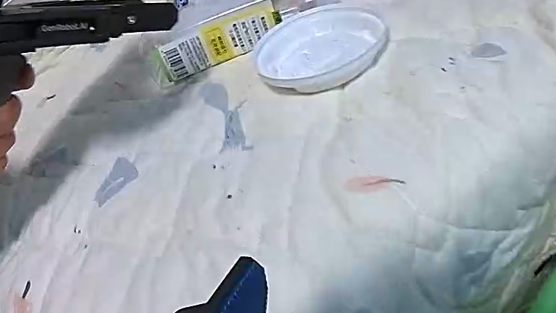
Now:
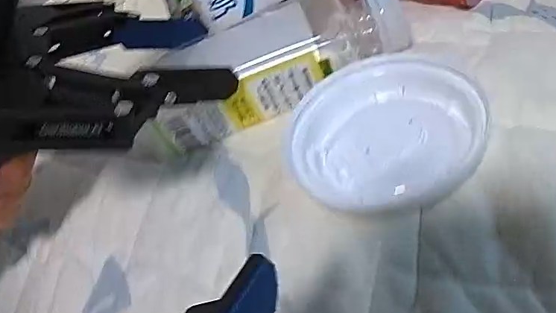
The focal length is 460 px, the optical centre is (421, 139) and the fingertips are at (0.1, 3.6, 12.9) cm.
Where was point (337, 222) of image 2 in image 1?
[285, 98]
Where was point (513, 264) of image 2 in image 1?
[400, 105]
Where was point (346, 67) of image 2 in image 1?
[292, 16]
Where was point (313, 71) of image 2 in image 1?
[268, 19]
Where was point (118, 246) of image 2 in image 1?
[126, 148]
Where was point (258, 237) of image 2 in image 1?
[233, 120]
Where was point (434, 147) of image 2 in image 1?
[349, 50]
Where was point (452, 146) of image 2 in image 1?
[362, 48]
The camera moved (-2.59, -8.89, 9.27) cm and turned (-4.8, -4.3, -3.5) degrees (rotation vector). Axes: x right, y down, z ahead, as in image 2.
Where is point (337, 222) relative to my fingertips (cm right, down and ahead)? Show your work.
In image 1: (285, 98)
Lens distortion: small
Without the rotation = (285, 98) rotated by (4.8, 4.3, 3.5) degrees = (324, 53)
Disparity in y = 53 − 222 = -169 px
Pixels from centre = 53 − 139 = -86 px
Depth = (focal length × move down − pixels from centre × move ahead) ÷ disparity = (460 × (-8.89) − (-86) × 9.27) ÷ (-169) = (-4089.4 − (-797.22)) ÷ (-169) = -3292.18 ÷ (-169) = 19.5 cm
Right of the camera ≈ -3.7 cm
Down from the camera ≈ 3.6 cm
From the fingertips = (right, down, depth) − fingertips = (-3.7, 3.6, 19.5) − (0.1, 3.6, 12.9) = (-3.8, 0.0, 6.6) cm
Would closing now pinch that exact spot? no
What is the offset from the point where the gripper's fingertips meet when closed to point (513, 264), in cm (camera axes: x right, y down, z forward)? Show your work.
In image 1: (400, 105)
Lens distortion: small
Without the rotation = (400, 105) rotated by (4.8, 4.3, 3.5) degrees = (438, 66)
Disparity in y = 66 − 264 = -198 px
Pixels from centre = 66 − 139 = -73 px
Depth = (focal length × move down − pixels from centre × move ahead) ÷ disparity = (460 × (-8.89) − (-73) × 9.27) ÷ (-198) = (-4089.4 − (-676.71)) ÷ (-198) = -3412.69 ÷ (-198) = 17.2 cm
Right of the camera ≈ 3.6 cm
Down from the camera ≈ 4.9 cm
From the fingertips = (right, down, depth) − fingertips = (3.6, 4.9, 17.2) − (0.1, 3.6, 12.9) = (3.5, 1.3, 4.3) cm
Would closing now pinch that exact spot? no
